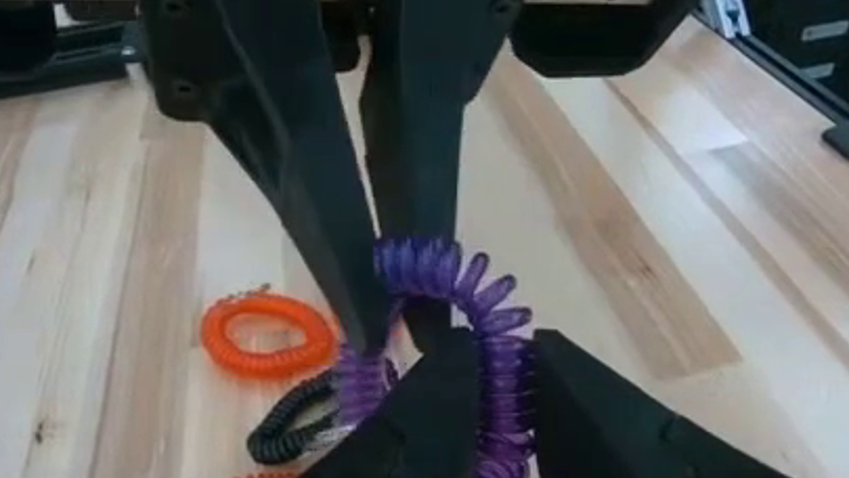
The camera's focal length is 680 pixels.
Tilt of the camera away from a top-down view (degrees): 50
